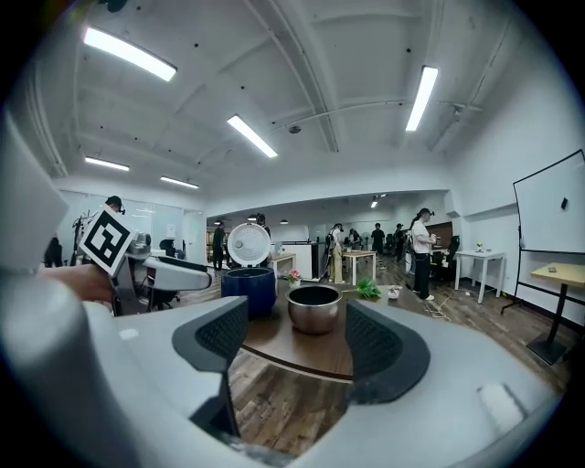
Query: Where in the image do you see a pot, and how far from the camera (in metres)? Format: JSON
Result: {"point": [313, 308], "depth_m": 0.43}
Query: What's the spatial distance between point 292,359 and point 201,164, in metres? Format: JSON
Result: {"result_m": 5.46}
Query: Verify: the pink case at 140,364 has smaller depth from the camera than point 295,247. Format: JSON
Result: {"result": null}
